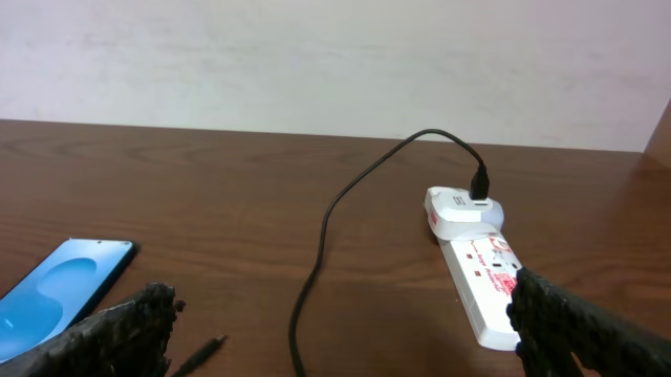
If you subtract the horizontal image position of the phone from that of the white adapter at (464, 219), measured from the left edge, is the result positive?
Yes.

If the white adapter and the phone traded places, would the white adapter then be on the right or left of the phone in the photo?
Left.

